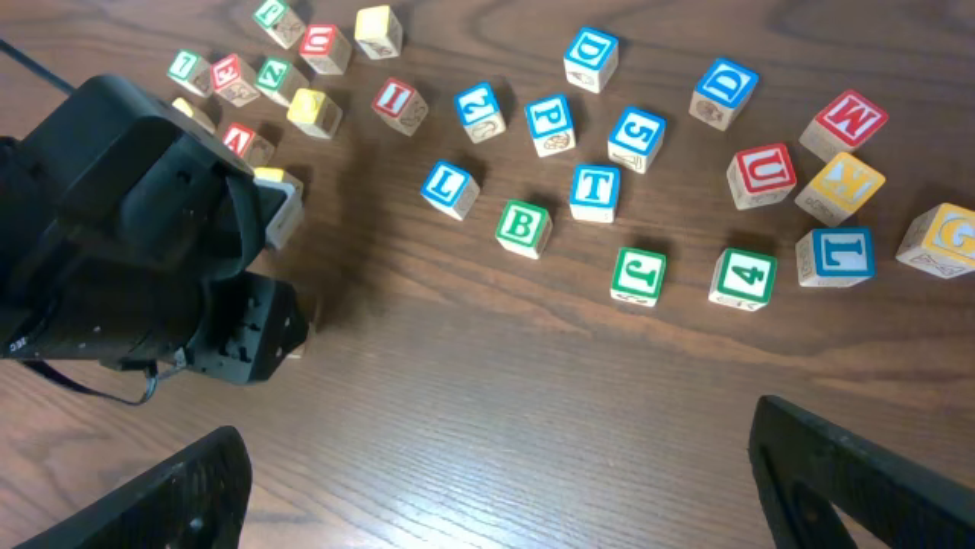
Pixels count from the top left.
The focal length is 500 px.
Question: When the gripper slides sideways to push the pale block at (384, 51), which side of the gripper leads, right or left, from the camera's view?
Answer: left

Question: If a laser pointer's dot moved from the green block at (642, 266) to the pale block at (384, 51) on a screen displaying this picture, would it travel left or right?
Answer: left

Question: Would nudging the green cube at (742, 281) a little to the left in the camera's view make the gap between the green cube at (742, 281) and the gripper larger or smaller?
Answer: smaller

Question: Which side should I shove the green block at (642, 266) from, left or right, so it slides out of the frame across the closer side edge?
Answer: left

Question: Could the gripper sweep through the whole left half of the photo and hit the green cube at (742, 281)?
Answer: no

